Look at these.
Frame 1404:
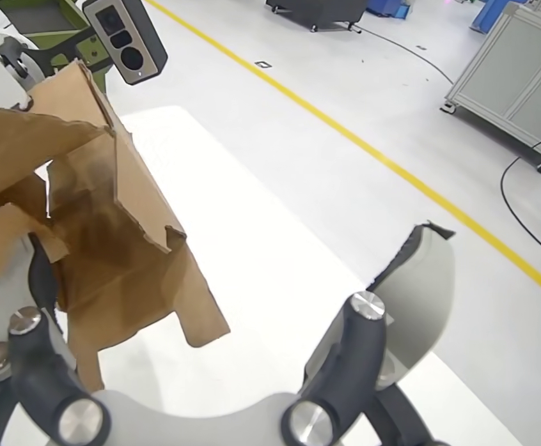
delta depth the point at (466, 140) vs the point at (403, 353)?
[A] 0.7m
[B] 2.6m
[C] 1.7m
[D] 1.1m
B
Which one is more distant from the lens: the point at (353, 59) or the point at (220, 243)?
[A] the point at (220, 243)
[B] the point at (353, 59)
B
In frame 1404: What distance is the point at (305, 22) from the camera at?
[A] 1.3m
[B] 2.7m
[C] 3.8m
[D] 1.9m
C
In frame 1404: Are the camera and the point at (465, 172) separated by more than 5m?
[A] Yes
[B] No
B
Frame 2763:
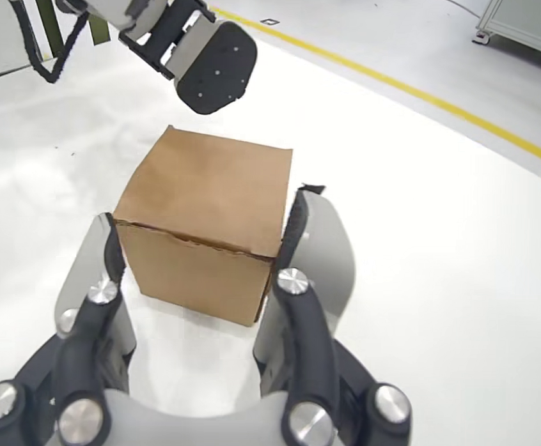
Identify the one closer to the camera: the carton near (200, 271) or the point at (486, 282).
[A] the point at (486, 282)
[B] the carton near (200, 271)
B
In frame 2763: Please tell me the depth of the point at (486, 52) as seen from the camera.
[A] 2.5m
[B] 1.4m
A
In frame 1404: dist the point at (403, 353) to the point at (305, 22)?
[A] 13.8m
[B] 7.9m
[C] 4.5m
C
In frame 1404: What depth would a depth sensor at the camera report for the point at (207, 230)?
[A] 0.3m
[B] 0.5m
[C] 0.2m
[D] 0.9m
B
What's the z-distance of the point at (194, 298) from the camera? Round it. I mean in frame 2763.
0.2m
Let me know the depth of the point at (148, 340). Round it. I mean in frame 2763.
0.2m
